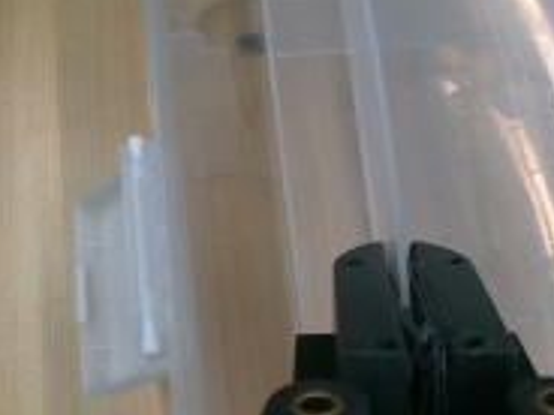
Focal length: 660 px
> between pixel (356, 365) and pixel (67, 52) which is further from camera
pixel (67, 52)
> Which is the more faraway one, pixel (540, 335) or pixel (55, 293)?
pixel (55, 293)
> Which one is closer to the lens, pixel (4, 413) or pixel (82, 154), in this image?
pixel (4, 413)
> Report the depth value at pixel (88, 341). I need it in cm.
21.3
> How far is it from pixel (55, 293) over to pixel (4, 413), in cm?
5.0
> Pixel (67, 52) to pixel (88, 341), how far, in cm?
15.8
